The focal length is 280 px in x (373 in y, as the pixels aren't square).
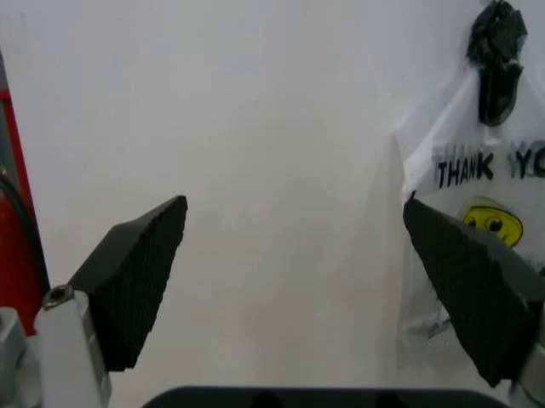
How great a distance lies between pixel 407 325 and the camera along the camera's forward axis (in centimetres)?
43.7

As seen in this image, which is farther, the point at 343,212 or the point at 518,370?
the point at 343,212

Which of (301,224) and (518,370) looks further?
(301,224)

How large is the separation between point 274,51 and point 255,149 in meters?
0.122

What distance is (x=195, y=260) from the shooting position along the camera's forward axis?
0.513m

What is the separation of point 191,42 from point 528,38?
20.78 inches

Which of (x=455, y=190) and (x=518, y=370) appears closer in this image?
(x=518, y=370)

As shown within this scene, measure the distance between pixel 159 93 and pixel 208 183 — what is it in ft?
0.450

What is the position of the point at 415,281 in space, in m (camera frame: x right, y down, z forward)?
(0.226, 0.089, 0.428)

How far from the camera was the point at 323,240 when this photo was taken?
50.1 centimetres

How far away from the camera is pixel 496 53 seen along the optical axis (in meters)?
0.407

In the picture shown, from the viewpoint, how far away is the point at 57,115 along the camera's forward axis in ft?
1.537

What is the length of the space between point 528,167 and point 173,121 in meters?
0.574

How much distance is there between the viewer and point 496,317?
0.257 ft

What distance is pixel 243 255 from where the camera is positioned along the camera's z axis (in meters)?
0.509

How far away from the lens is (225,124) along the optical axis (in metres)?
0.466

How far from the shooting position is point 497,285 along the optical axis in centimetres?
7.7

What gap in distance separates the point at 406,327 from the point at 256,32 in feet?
1.395

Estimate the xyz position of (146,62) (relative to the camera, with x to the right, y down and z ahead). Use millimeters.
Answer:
(-204, -176, 450)

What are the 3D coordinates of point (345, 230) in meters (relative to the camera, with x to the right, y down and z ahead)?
(0.134, 0.034, 0.496)

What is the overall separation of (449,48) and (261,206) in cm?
35.9
